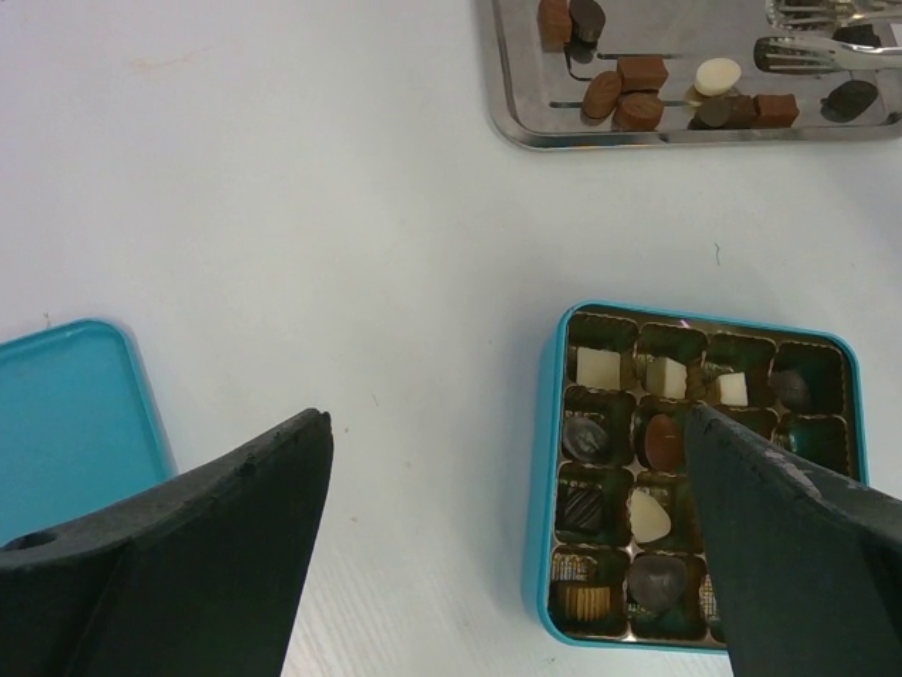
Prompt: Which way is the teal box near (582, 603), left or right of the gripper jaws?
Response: Right

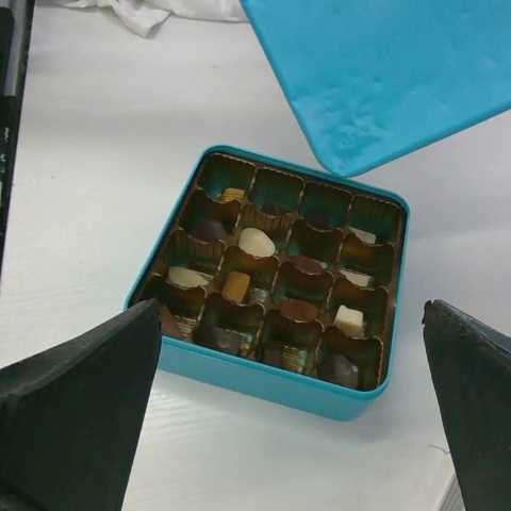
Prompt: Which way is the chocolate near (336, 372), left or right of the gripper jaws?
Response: Right

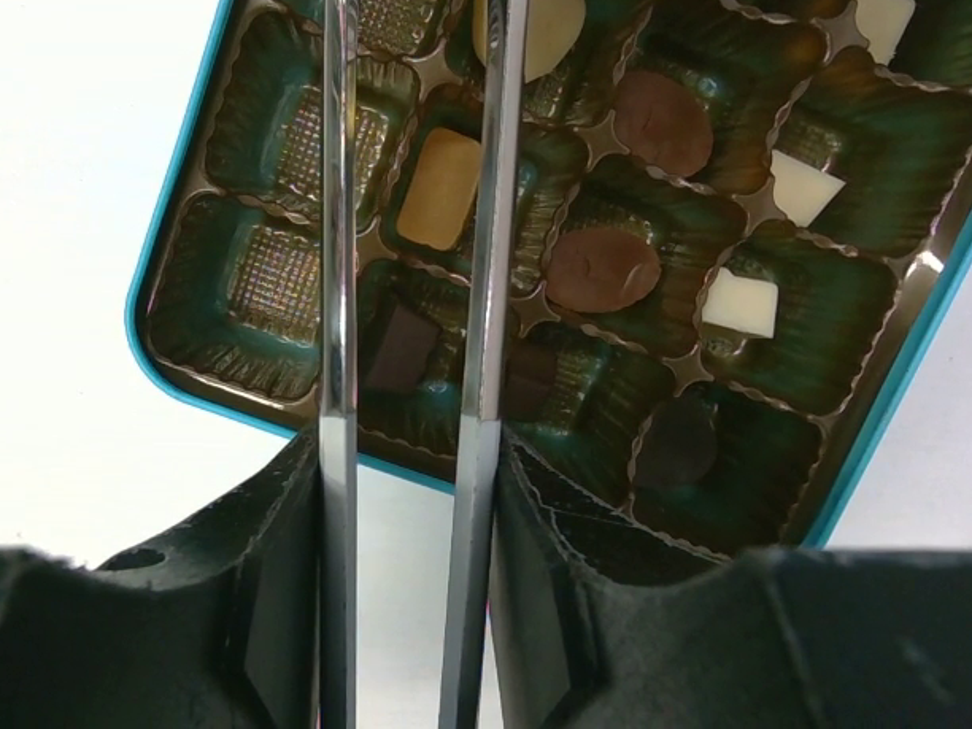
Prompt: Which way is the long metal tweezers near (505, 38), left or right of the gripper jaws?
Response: Right

